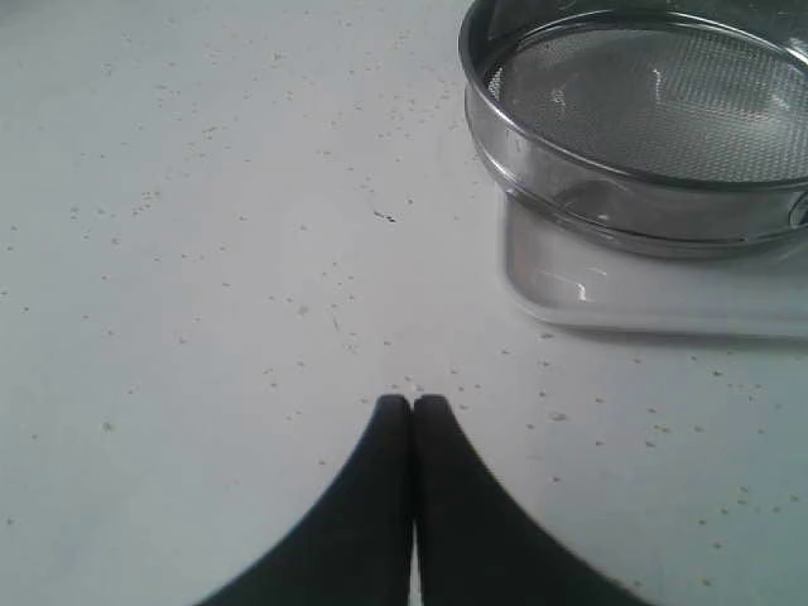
Along the gripper's own up/down axis, how far is the sieve at pixel (657, 114) from the gripper's pointing line?
Answer:
Up by 35 millimetres
what's the forward distance to the sieve at pixel (657, 114) from the fingertips along the gripper's pointing direction
Answer:
Approx. 241 millimetres
How far am I from the tray at pixel (631, 304), measured at the fingertips?
Answer:
Approx. 182 millimetres
Which side of the fingers is the sieve at pixel (657, 114) on, and how far over?
Answer:
Right by 134 millimetres
